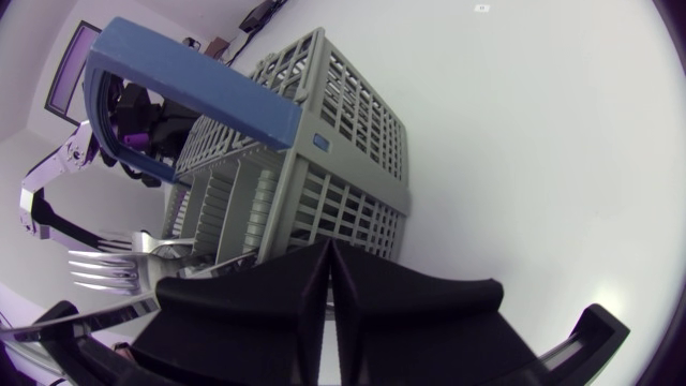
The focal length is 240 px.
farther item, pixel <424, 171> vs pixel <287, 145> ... pixel <424, 171>
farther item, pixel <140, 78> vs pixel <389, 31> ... pixel <389, 31>
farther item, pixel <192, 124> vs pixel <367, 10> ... pixel <367, 10>
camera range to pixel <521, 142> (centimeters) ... 13.3
